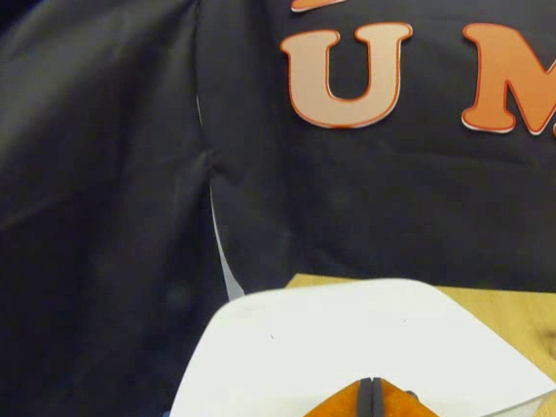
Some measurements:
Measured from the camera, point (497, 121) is 519 mm away.
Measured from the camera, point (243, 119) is 862 mm away.
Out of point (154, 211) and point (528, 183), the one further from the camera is point (154, 211).
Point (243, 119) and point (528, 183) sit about 753 mm from each other.
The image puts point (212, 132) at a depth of 899 mm.
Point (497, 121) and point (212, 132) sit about 747 mm from each other.
